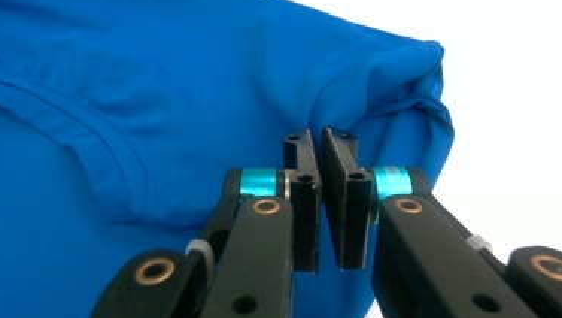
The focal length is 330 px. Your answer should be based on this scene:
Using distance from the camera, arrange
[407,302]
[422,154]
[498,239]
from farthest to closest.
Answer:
[422,154]
[498,239]
[407,302]

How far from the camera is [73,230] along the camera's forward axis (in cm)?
13.1

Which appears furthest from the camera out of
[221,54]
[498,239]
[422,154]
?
[221,54]

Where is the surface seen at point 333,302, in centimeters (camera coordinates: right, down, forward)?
(1.6, 4.5, 10.1)

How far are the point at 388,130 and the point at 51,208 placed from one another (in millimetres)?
158

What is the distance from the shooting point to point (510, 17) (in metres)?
0.19

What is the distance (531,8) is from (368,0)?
0.10 m

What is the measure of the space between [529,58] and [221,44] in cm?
17.4

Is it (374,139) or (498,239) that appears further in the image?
(374,139)

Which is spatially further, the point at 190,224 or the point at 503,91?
the point at 503,91

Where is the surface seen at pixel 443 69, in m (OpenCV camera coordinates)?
(0.087, -0.048, 0.172)

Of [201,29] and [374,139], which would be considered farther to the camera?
[201,29]

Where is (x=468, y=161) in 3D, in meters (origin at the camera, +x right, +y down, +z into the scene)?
(0.087, 0.001, 0.148)

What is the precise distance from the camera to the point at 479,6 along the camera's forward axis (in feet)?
0.66

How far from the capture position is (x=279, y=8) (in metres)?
0.19

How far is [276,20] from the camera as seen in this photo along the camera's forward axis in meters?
0.19

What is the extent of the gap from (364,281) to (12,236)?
13.7cm

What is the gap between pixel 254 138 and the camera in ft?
0.53

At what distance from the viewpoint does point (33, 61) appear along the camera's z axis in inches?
7.30

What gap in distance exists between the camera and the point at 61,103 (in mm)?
172

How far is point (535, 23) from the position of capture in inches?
7.50

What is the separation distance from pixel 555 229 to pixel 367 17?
149mm

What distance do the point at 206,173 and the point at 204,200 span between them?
0.01 meters
